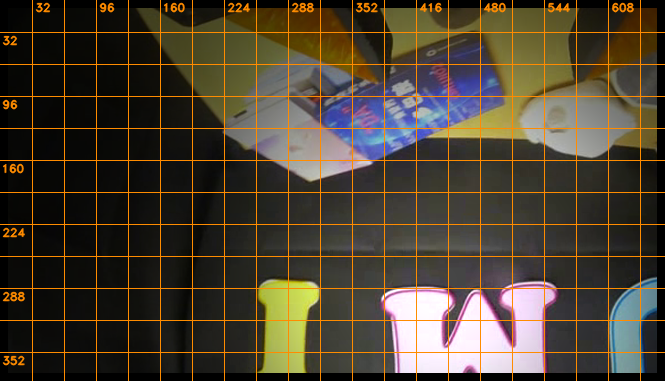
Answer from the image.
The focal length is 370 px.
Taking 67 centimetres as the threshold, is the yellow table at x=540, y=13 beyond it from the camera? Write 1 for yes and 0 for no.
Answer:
0
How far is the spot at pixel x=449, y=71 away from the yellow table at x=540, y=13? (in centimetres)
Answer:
16 centimetres
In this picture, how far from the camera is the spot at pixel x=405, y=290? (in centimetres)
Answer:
74 centimetres
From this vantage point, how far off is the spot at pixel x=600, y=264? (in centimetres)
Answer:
61 centimetres
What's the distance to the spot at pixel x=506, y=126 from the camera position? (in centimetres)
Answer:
70 centimetres
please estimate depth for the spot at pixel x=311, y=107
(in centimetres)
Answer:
58 centimetres
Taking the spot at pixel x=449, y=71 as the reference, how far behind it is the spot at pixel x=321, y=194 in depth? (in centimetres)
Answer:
43 centimetres
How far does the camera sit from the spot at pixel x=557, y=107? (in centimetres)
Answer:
49 centimetres
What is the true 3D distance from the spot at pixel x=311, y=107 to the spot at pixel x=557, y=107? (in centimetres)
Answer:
39 centimetres
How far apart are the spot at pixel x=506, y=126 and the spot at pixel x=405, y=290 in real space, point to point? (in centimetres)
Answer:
45 centimetres
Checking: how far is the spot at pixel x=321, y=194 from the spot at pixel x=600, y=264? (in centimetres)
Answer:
67 centimetres
